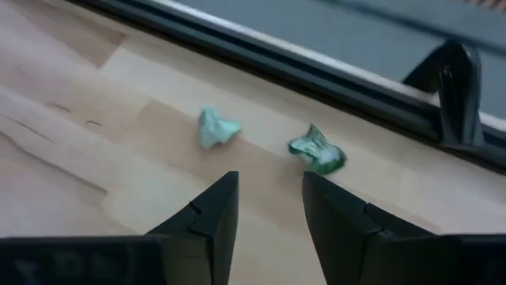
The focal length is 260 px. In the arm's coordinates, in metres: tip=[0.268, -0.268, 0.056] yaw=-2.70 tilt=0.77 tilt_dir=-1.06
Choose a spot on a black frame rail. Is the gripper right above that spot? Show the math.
Black frame rail: at (406, 115)
Going straight down, the gripper lands at: (272, 209)
Gap right in the picture: about 0.096 m
Gap up in the picture: about 0.062 m
Picture right, in the arm's axes = (cos(yaw), sin(yaw)) = (cos(-2.70), sin(-2.70)) = (-0.904, -0.427)
Picture up, in the arm's axes = (-sin(yaw), cos(yaw)) = (0.427, -0.904)
Move = gap right * picture right + gap up * picture up = 0.096 * (-0.904, -0.427) + 0.062 * (0.427, -0.904) = (-0.060, -0.097) m
New position = tip + move = (0.268, -0.268) + (-0.060, -0.097) = (0.208, -0.365) m
Distance to move = sqrt((-0.060)^2 + (-0.097)^2) = 0.114 m
Lined up (within 0.02 m)? 0.114 >= 0.02, so no
